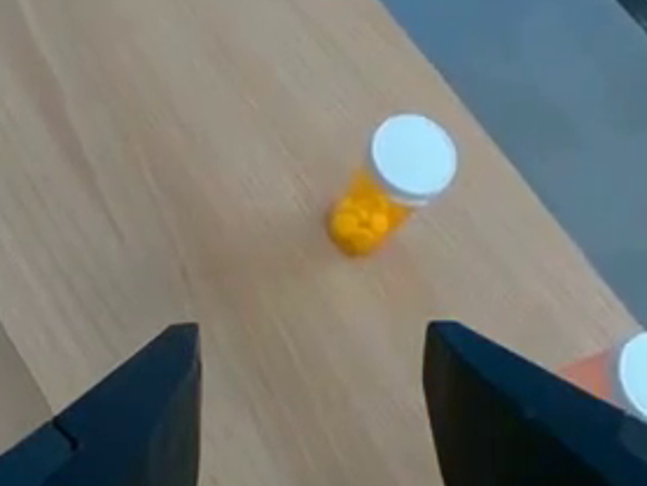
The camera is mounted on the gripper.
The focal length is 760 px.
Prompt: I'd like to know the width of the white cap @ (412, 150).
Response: 26 mm

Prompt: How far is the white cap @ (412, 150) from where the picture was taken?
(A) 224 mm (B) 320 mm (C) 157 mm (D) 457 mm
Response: A

